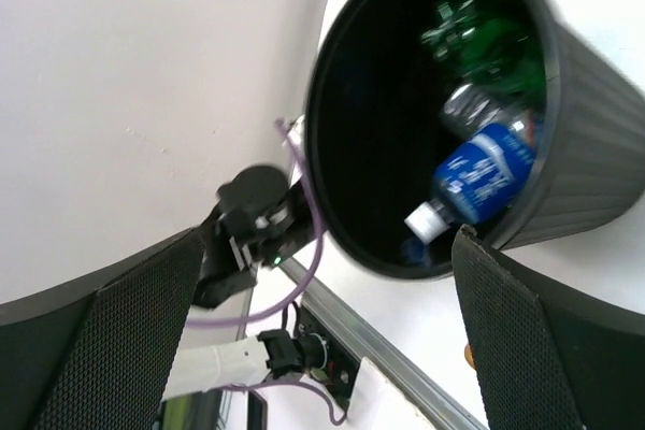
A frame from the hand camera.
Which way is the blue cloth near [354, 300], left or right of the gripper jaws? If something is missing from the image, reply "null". null
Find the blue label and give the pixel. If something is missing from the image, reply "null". [486, 173]
